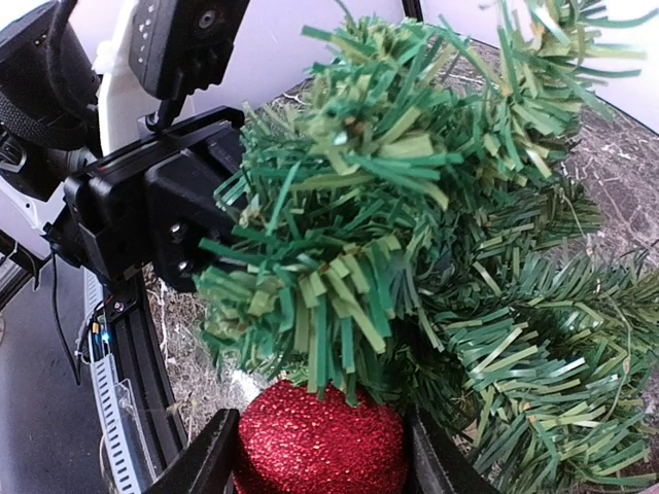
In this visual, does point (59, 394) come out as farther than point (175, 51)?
Yes

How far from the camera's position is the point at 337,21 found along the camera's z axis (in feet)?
2.009

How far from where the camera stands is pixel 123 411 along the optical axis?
35.4cm

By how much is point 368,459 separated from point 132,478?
0.384m

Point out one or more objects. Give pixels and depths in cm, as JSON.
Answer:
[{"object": "red glitter ball ornament", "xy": [314, 432], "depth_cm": 7.5}]

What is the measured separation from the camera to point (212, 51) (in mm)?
111

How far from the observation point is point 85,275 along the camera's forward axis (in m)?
0.520

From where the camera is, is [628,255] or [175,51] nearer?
[175,51]

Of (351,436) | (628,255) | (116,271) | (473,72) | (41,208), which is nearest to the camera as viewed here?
(351,436)

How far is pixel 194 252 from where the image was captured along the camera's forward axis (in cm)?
14.6

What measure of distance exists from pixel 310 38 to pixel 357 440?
0.707 meters

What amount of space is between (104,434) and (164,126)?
406 millimetres

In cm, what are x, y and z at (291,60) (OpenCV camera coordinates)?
(-5.5, -36.6, 62.3)

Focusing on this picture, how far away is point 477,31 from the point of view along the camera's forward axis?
0.549 metres

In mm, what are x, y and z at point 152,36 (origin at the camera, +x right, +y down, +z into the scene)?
(-55, -69, 92)

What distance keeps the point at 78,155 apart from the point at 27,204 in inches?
11.53

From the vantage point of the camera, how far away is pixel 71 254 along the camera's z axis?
1.307 feet

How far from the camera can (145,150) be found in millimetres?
129
